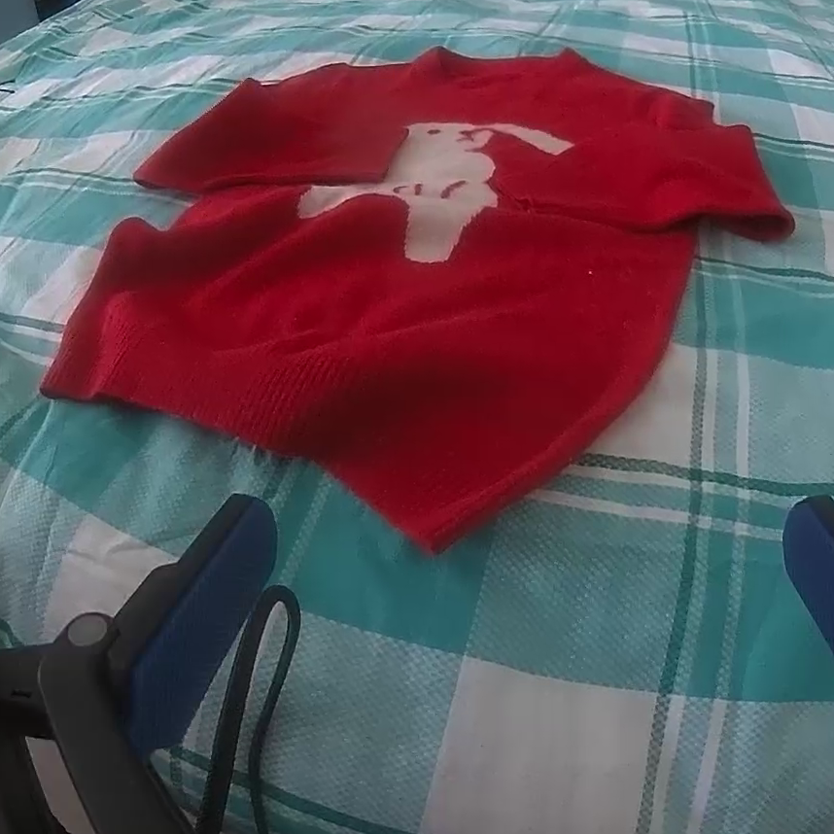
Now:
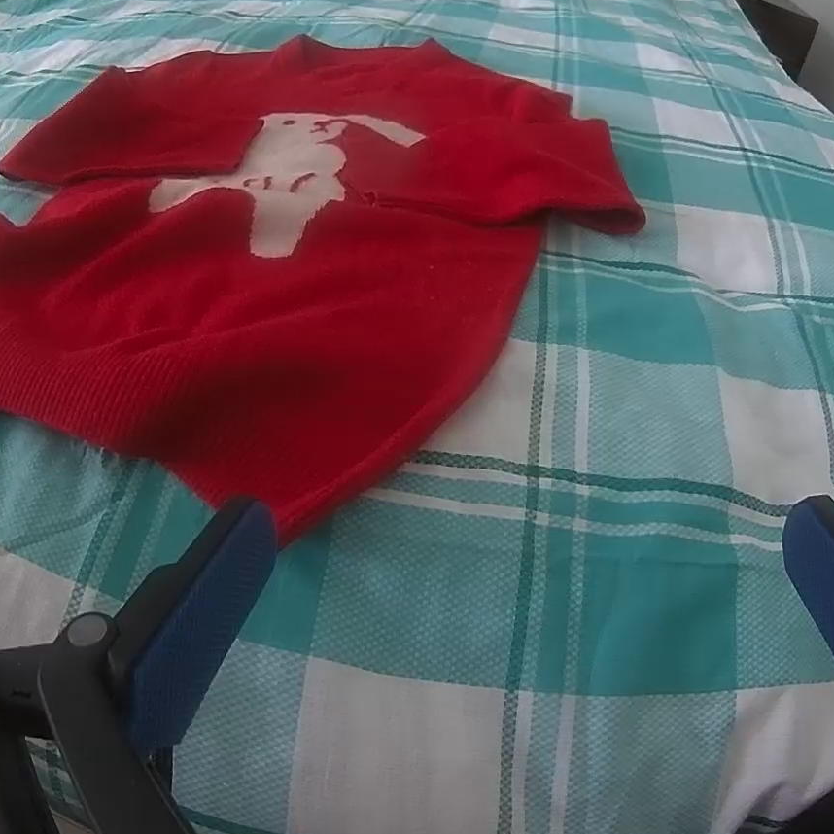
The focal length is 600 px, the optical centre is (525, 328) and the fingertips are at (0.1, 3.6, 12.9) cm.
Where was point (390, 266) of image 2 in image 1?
[548, 272]
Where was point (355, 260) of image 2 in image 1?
[513, 265]
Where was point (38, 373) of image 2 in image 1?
[187, 372]
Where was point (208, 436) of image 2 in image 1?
[368, 436]
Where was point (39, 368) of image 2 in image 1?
[188, 367]
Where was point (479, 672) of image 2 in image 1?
[634, 675]
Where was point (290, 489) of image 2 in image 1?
[453, 490]
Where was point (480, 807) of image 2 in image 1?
[621, 811]
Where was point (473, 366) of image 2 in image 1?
[636, 371]
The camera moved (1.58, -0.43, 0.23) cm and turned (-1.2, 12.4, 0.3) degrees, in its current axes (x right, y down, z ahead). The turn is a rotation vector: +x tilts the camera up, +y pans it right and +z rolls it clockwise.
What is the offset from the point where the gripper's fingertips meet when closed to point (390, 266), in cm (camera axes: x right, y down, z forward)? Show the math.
Same point in image 1: (548, 272)
Lens distortion: too large to triangulate
Depth ≈ 32.2 cm
Right of the camera ≈ -7.4 cm
Down from the camera ≈ -3.4 cm
From the fingertips = (right, down, depth) - fingertips = (-7.4, -3.4, 32.2) - (0.1, 3.6, 12.9) = (-7.5, -7.0, 19.3) cm
Between the fingers? no
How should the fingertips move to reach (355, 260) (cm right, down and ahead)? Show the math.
Same point in image 1: (513, 265)
Lens distortion: too large to triangulate
Depth ≈ 32.0 cm
Right of the camera ≈ -9.4 cm
Down from the camera ≈ -3.8 cm
From the fingertips = (right, down, depth) - fingertips = (-9.4, -3.8, 32.0) - (0.1, 3.6, 12.9) = (-9.5, -7.4, 19.1) cm
Between the fingers? no
